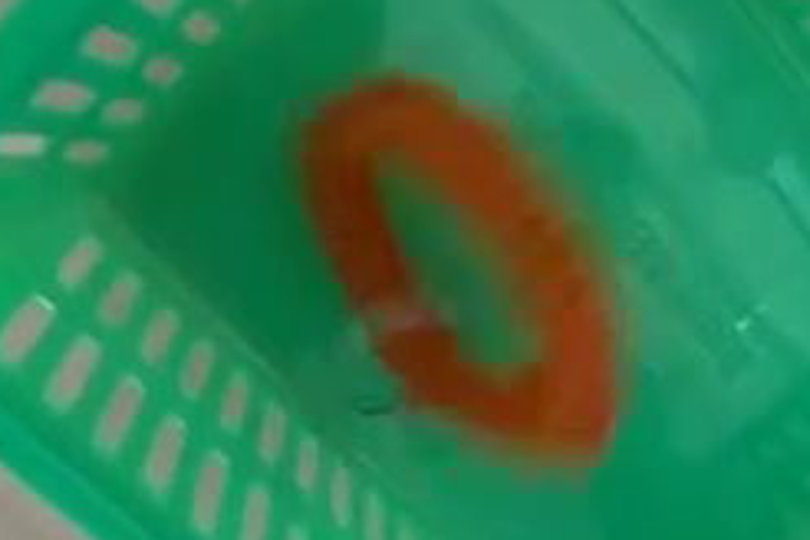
**I'd like the real length of the orange coil at (538, 406), please.**
Around 2.6 inches, longest side.

**Does the orange coil at (538, 406) stretch wider than 0.6 inches?**
yes

